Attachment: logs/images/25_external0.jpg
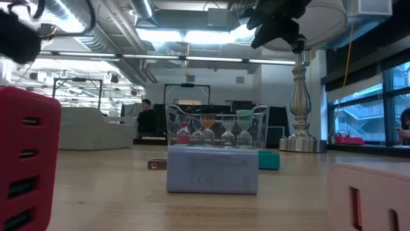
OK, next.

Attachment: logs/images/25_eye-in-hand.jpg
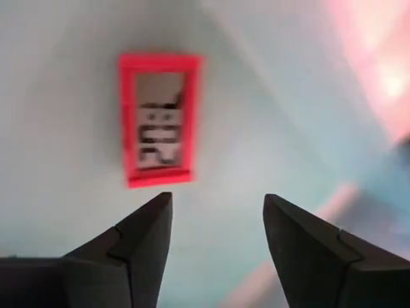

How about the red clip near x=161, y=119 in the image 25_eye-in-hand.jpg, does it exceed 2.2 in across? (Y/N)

N

